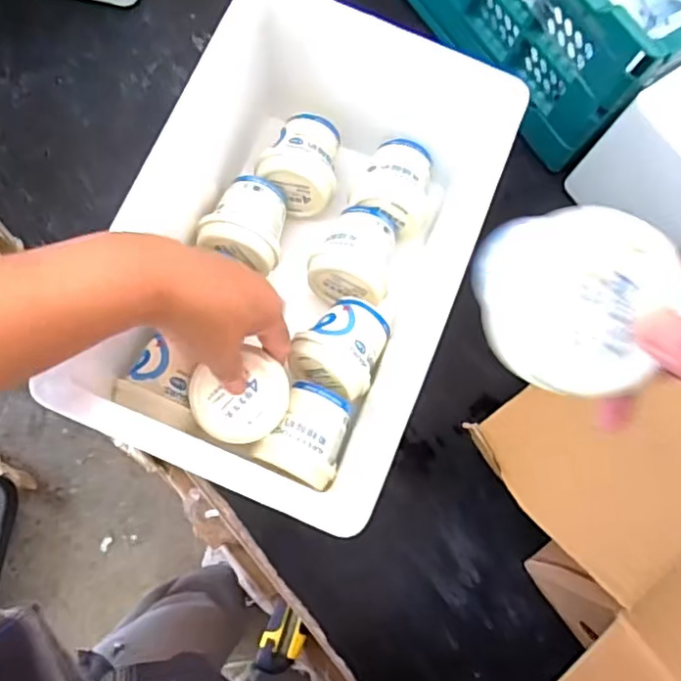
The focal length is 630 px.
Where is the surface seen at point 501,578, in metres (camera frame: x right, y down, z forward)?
(0.133, 0.197, 0.523)

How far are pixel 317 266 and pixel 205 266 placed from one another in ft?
0.57

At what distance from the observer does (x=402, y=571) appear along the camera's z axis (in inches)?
20.73

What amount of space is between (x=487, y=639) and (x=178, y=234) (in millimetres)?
410

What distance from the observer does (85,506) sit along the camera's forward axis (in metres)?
1.25

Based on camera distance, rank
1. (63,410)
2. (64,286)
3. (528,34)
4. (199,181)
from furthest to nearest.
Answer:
(528,34) > (199,181) > (63,410) > (64,286)

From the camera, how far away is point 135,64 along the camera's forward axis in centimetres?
60.4

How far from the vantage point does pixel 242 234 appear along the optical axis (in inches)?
19.69

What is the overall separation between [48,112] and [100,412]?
350mm

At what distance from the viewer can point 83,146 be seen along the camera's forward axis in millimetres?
579

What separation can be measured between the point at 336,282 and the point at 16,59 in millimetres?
383

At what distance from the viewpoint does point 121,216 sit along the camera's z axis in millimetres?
412

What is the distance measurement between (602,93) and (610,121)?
0.087 ft

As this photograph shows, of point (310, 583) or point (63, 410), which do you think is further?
point (310, 583)

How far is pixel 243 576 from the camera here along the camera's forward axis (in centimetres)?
63.3

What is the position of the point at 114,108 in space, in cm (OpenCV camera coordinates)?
(-21.4, -22.0, 58.8)

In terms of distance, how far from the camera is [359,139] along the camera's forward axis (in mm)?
561

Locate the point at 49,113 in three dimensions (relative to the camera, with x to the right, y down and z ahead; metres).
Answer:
(-0.274, -0.214, 0.583)

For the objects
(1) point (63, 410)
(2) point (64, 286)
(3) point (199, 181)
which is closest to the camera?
(2) point (64, 286)

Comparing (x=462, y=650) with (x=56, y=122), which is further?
(x=56, y=122)

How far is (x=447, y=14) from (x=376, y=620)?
0.56 m

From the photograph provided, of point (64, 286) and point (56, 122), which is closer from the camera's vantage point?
point (64, 286)

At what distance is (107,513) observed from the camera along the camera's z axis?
4.113 ft
